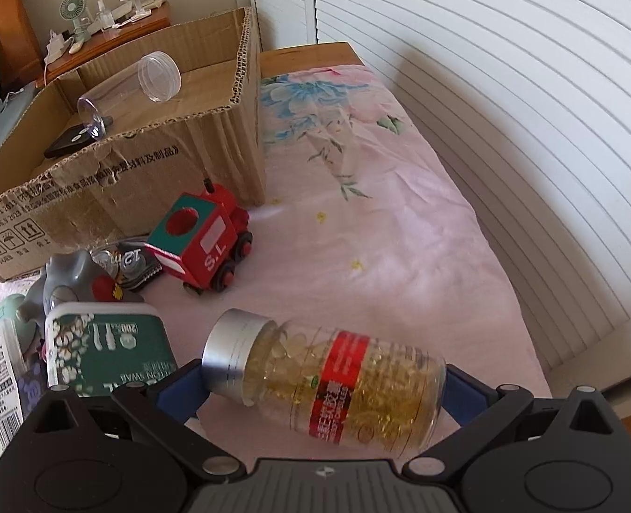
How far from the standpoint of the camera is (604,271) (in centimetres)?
23.5

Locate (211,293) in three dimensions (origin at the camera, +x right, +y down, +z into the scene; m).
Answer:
(-0.058, 0.020, 0.189)

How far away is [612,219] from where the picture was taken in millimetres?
213

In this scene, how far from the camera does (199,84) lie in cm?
31.4

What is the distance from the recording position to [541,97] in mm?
242

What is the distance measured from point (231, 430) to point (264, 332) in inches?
2.55

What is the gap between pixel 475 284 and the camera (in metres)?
0.174

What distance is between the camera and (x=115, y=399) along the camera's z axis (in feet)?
0.243

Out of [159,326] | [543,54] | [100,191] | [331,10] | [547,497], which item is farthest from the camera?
[331,10]

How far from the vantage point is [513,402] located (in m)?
0.073

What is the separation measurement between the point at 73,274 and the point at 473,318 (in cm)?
20.2

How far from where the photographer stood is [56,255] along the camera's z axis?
5.65 inches

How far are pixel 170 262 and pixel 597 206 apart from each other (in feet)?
1.056

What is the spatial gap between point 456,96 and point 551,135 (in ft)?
0.465

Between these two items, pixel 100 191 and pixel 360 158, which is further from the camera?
pixel 360 158

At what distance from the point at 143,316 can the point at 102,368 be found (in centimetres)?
3.5

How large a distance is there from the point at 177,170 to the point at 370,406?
0.151m

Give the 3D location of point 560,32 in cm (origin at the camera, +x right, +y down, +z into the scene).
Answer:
(19.5, -19.0, 18.7)

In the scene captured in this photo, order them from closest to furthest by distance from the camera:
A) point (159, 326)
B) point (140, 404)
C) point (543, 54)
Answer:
point (140, 404) → point (159, 326) → point (543, 54)

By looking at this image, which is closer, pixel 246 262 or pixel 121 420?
pixel 121 420

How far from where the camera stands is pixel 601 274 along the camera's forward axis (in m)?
0.239

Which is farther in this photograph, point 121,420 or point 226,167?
point 226,167

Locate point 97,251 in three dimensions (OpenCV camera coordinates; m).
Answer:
(-0.147, -0.006, 0.203)
